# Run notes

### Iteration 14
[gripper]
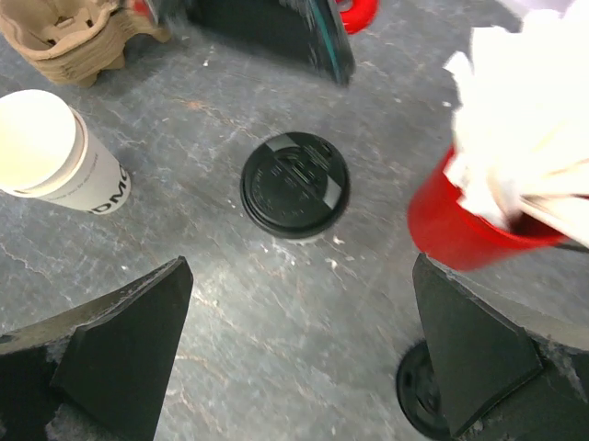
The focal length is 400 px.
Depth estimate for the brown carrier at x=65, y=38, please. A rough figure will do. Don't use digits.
forty centimetres
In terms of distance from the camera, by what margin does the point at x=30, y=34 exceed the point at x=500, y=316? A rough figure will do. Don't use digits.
thirty-three centimetres
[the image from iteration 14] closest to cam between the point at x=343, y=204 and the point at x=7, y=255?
the point at x=343, y=204

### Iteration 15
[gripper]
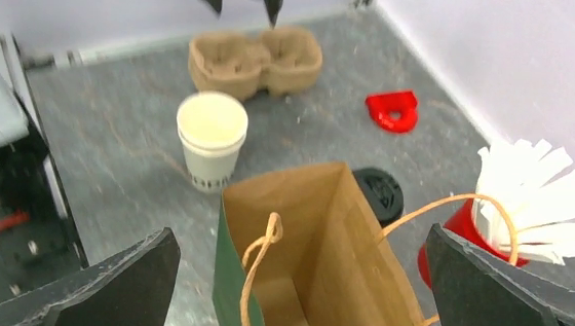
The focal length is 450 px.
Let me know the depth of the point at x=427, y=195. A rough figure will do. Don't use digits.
seventy-two centimetres
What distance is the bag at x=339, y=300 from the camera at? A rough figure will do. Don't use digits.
forty-four centimetres
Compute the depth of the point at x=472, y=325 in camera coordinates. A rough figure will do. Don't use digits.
eleven centimetres
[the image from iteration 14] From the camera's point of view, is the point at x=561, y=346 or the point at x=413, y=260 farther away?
the point at x=413, y=260
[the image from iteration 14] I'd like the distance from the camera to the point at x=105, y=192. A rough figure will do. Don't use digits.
forty centimetres

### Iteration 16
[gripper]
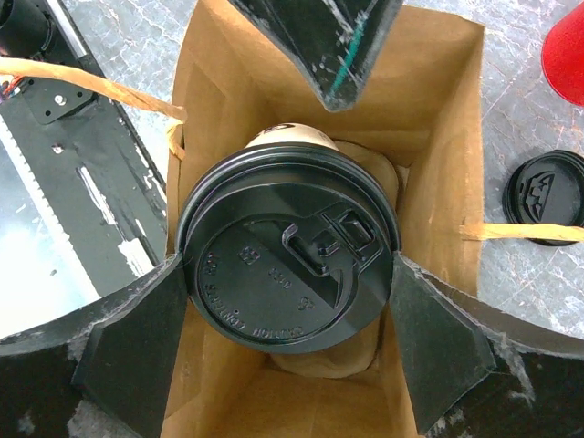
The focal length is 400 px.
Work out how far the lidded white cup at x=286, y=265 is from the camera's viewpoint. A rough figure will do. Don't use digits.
fifteen centimetres
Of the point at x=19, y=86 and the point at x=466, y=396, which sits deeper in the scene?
the point at x=19, y=86
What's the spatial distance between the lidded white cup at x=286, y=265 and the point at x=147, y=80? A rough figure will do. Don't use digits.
thirty-seven centimetres

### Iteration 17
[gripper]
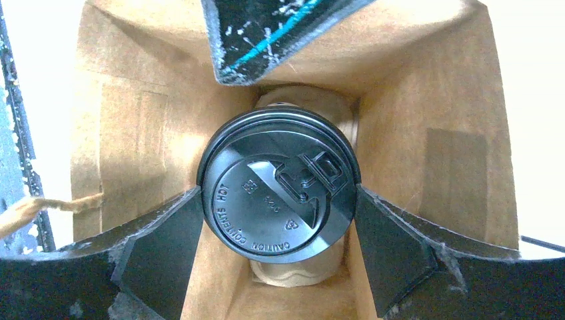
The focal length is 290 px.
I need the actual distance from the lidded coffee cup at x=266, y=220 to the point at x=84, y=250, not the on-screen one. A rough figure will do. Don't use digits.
nine centimetres
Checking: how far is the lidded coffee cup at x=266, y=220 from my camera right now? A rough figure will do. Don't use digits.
fifteen centimetres
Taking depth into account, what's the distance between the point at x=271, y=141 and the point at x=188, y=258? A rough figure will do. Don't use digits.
six centimetres
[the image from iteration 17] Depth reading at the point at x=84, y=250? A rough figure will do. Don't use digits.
seven centimetres
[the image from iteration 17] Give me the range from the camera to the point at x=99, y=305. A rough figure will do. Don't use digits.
six centimetres
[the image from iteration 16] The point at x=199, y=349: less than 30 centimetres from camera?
yes
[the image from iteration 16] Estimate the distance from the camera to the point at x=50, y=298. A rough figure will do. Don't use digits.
forty-two centimetres
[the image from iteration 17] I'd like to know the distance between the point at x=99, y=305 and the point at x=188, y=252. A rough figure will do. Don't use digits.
six centimetres
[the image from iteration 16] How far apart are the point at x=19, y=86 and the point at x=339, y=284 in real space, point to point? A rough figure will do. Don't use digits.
forty-six centimetres
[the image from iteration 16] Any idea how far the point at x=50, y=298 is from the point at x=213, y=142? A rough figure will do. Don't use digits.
thirty-three centimetres
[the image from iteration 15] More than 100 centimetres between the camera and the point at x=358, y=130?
no
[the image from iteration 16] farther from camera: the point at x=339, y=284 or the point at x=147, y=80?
the point at x=147, y=80
